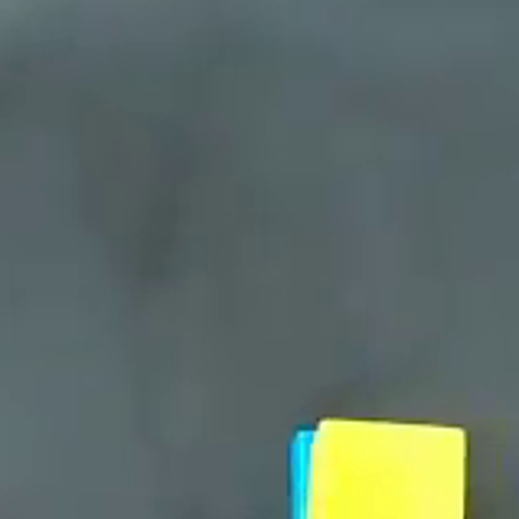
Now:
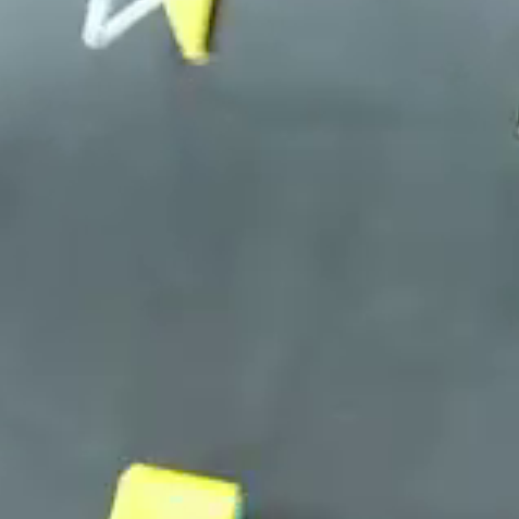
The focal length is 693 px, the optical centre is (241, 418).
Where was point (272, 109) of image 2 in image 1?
[304, 1]
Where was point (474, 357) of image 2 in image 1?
out of view
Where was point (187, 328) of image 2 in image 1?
[262, 250]
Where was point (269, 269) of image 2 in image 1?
[341, 175]
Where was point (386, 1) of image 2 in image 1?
out of view
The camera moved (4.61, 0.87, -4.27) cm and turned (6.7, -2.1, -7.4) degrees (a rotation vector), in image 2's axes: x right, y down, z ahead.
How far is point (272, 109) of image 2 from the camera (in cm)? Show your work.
In image 1: (304, 1)
Lens distortion: too large to triangulate
Estimated depth: about 34.1 cm
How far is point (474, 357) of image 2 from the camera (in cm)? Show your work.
In image 1: out of view, so can't triangulate
Estimated depth: about 28.9 cm
